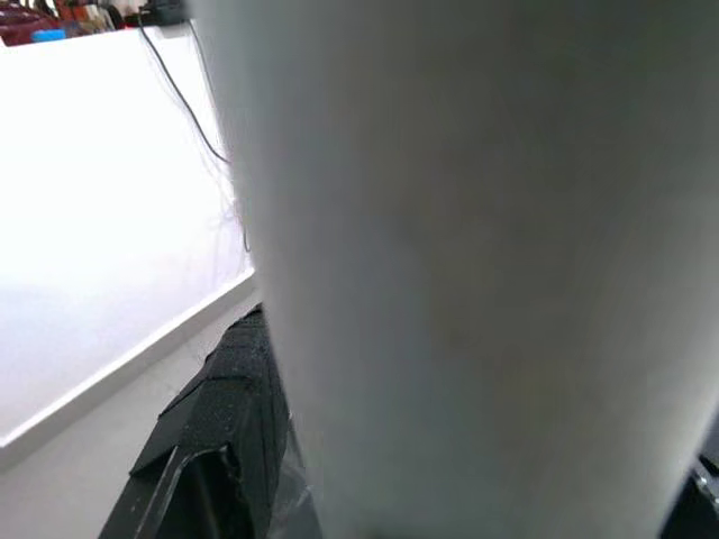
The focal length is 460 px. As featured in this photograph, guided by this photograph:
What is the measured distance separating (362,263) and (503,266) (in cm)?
1.3

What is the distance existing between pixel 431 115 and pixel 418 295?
0.053 feet

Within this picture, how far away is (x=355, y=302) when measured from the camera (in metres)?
0.046

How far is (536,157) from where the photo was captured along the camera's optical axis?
0.117 feet

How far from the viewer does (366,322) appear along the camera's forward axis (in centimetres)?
4.6

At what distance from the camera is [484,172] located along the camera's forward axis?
0.037 meters

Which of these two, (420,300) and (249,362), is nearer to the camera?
(420,300)

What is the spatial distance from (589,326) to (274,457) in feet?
0.187

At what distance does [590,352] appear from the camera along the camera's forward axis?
0.044 m

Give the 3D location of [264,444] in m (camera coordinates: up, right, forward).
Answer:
(-0.029, -0.015, 0.072)

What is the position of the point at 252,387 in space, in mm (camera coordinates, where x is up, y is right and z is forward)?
(-19, -17, 70)

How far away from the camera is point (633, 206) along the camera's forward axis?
3.7cm

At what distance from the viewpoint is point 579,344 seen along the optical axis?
4.3 centimetres

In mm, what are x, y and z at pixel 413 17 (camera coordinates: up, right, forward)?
(18, 4, 33)

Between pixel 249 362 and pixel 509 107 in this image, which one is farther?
pixel 249 362

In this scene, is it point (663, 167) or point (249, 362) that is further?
point (249, 362)

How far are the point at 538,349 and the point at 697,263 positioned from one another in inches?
0.63

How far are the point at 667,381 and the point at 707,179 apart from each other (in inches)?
0.89

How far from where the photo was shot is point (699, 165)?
1.44 inches

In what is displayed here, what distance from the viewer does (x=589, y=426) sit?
0.050 metres
